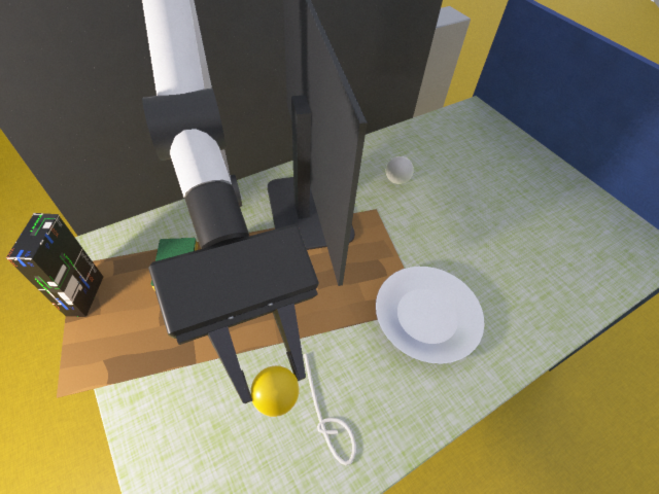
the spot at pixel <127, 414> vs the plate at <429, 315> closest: The spot at pixel <127, 414>.
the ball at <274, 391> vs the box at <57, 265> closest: The ball.
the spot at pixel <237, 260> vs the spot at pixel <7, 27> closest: The spot at pixel <237, 260>.
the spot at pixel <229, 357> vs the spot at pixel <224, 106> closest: The spot at pixel <229, 357>.
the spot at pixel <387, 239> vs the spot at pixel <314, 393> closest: The spot at pixel <314, 393>.
